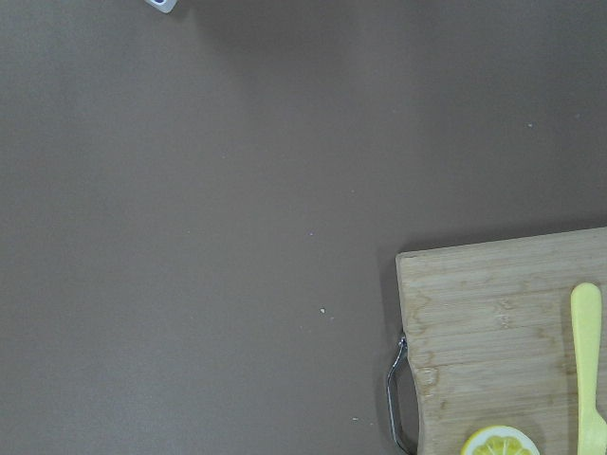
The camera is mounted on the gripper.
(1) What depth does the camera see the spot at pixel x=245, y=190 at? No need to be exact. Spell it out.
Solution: thirty-three centimetres
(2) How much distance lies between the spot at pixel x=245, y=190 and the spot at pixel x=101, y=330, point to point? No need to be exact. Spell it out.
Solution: sixteen centimetres
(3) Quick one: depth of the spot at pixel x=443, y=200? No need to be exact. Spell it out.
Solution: thirty-three centimetres
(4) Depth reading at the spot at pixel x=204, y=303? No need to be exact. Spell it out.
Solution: thirty-four centimetres
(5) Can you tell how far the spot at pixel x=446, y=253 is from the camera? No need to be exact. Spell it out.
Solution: thirty-one centimetres
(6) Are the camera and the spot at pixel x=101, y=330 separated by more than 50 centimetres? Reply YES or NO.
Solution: NO
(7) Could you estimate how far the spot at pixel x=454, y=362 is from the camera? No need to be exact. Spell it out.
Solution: thirty-two centimetres
